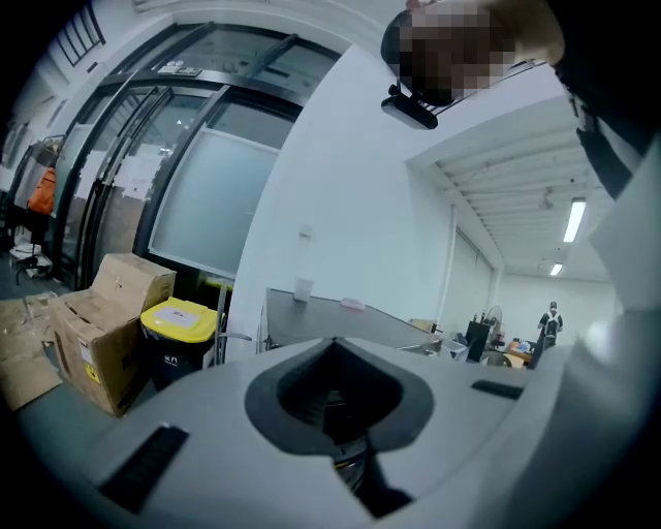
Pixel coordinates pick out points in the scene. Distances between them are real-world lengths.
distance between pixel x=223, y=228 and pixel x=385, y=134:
68.0 in
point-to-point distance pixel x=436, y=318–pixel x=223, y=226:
97.6 in
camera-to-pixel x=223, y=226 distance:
41.2 in
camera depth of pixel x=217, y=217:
40.2 in
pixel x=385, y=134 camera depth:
49.8 in
